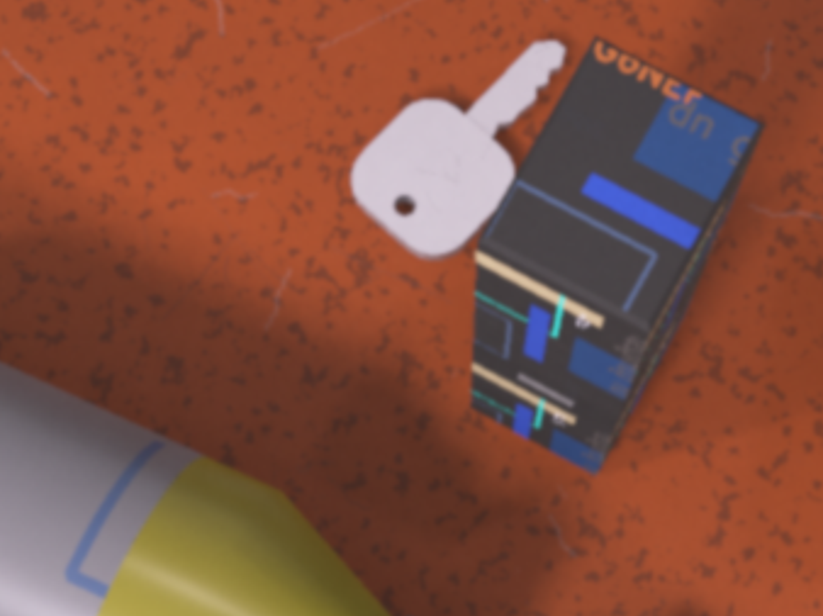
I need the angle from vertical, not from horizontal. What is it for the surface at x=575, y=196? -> 90 degrees.
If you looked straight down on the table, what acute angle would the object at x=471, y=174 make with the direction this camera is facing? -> 47 degrees.
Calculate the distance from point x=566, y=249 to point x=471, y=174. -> 10.2 cm.
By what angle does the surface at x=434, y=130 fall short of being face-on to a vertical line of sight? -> 0 degrees.
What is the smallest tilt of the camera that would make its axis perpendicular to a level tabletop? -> 16 degrees.
